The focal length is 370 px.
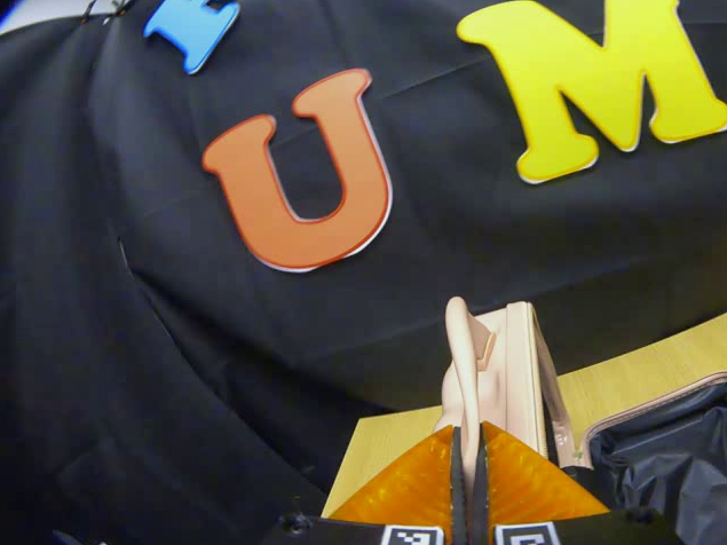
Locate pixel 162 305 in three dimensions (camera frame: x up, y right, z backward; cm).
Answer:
(-7.2, -41.7, -65.1)

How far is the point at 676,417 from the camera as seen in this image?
0.904 feet

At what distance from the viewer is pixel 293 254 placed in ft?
1.963

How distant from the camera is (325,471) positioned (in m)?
0.698

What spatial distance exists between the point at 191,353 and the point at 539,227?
0.684 meters

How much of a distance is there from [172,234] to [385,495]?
69.9cm

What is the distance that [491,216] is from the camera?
0.477m

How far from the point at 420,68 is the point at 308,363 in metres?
0.599

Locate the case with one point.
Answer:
(714, 464)

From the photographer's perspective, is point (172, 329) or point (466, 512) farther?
point (172, 329)

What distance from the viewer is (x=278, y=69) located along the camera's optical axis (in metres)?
0.498

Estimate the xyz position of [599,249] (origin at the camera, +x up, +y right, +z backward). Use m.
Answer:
(0.039, 0.336, -0.439)

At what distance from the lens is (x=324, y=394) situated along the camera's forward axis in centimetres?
69.8

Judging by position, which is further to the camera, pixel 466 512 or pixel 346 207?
pixel 346 207

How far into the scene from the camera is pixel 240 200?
0.594 metres

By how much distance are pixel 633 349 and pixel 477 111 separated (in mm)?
513

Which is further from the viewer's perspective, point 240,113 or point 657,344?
point 240,113

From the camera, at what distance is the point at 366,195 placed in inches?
20.62
